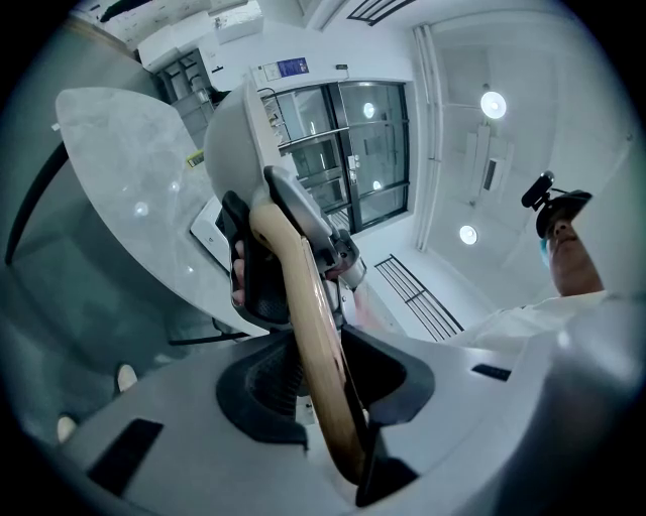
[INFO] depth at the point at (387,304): 147 in.
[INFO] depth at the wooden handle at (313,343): 3 in.
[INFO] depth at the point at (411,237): 181 in.
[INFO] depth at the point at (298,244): 4 in.
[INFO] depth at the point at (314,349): 3 in.
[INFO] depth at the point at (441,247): 154 in.
